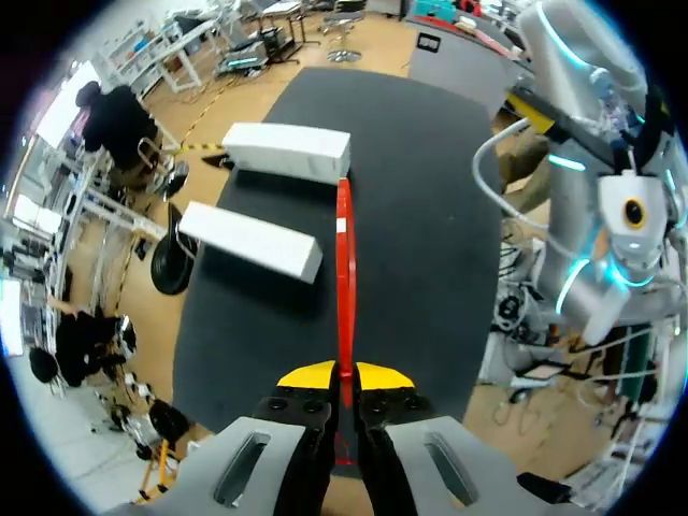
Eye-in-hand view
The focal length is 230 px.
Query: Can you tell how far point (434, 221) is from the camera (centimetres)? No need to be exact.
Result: I'd say 47cm.
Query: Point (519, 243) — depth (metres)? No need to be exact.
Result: It's 1.05m away.
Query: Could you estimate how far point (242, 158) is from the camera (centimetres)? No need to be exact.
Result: The depth is 44cm.
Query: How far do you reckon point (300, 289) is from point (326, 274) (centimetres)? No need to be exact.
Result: Straight line: 6cm.
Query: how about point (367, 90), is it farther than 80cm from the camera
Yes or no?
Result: No
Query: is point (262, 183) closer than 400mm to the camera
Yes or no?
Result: No
